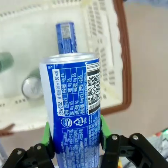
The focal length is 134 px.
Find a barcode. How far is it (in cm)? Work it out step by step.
Position in the image: (93, 88)
Endpoints: (92, 63), (94, 111)
Apparent span = sqrt((94 - 92)**2 + (111 - 63)**2) = 48 px
Real span ~ 4.0 cm
Depth = focal length * real span / apparent span = 134 * 4.0 / 48 = 11.2 cm
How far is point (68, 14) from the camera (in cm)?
35.5
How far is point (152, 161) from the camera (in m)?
0.074
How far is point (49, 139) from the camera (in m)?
0.117
